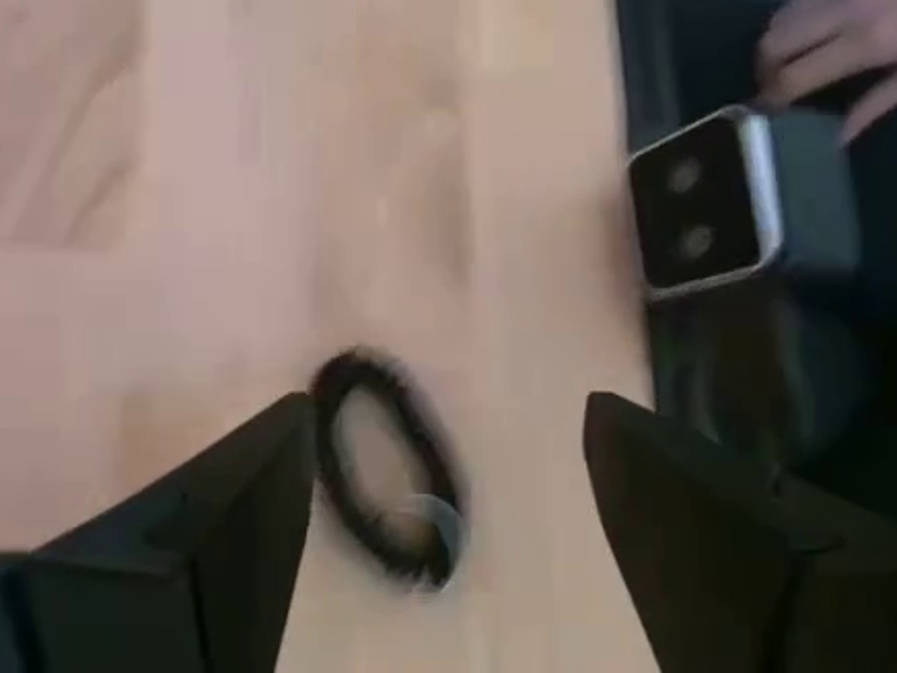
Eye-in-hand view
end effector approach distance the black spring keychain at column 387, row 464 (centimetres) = 5.0
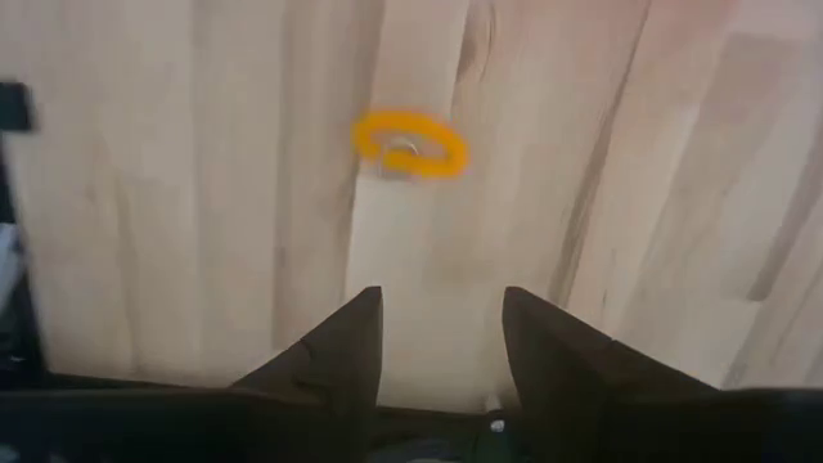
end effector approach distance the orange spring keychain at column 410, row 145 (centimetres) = 14.2
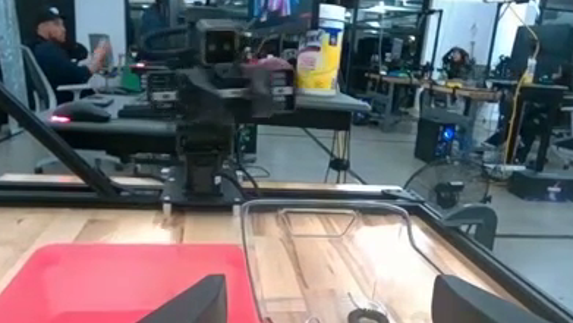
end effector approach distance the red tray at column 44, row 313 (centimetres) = 26.7
